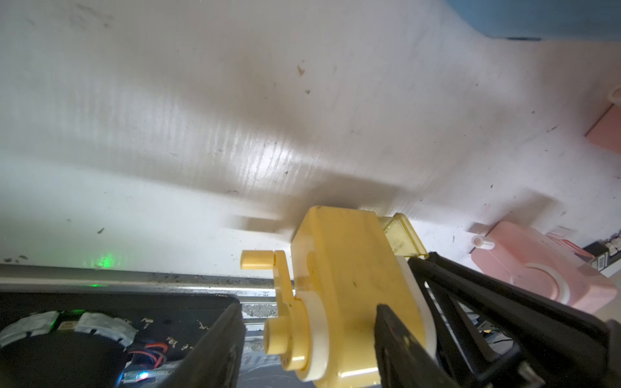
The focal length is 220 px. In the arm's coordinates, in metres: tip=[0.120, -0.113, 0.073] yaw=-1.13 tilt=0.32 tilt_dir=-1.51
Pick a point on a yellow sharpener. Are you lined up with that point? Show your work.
Yellow sharpener: pixel (349, 285)
Spot straight below the gripper: (309, 316)
Gap right in the image ≈ 0.021 m
Gap up in the image ≈ 0.003 m
Image right, in the arm's axes = (cos(yaw), sin(yaw)) = (cos(-1.13), sin(-1.13)) = (0.427, -0.904)
Image up, in the arm's axes = (-sin(yaw), cos(yaw)) = (0.904, 0.427)
Move = gap right · image right + gap up · image up = 0.021 · (0.427, -0.904) + 0.003 · (0.904, 0.427) = (0.012, -0.018) m
Goal = tip + move = (0.120, -0.113) + (0.012, -0.018) = (0.132, -0.131) m
Length of the move = √(0.012² + (-0.018)²) = 0.022 m
Lined up (within 0.02 m)? 0.022 ≥ 0.02, so no
